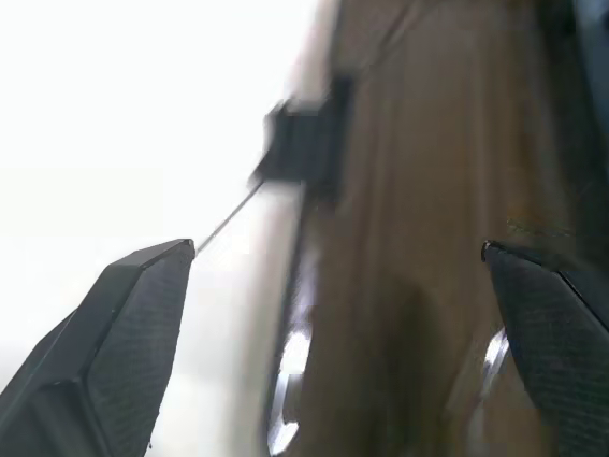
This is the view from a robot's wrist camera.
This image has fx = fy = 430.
* **farther item, the spot at pixel [273, 136] vs the spot at pixel [156, 376]:** The spot at pixel [273, 136]
* **the spot at pixel [481, 43] z-depth:** 17.0 cm
* **camera depth of the spot at pixel [202, 105]:** 16.5 cm
* **camera range to the spot at pixel [212, 182]:** 14.8 cm
* **the spot at pixel [510, 98] z distance from camera:** 15.8 cm
* **the spot at pixel [365, 193] depth from viewpoint:** 14.2 cm
